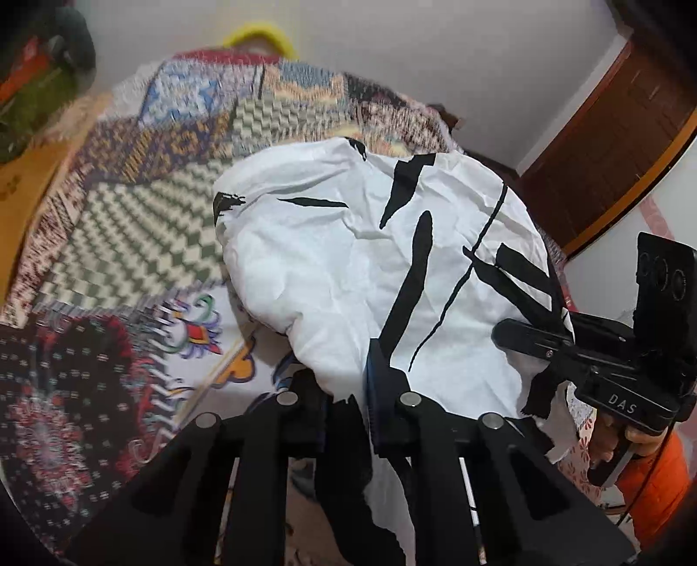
Query: Let me know the depth of the patchwork bedspread at column 131, row 244. Round it. Tell me briefly.
Result: Somewhere near 8 inches.
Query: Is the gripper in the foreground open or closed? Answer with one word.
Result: Closed
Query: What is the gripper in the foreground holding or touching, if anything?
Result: It is holding a white cloth with black streaks.
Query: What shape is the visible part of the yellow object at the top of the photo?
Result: It is a curved arch.
